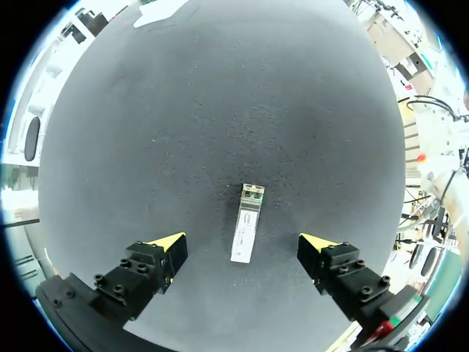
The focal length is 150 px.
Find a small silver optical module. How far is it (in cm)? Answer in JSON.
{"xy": [253, 193], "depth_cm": 9.8}
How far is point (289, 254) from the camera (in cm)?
10.3
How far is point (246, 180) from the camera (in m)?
0.105
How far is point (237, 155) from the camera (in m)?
0.106
